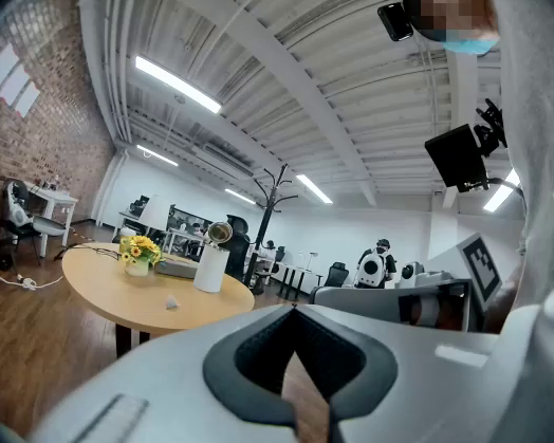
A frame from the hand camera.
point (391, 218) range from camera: 3.16 meters
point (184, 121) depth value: 2.91 meters
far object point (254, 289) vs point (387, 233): point (387, 233)
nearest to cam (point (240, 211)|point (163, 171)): point (163, 171)
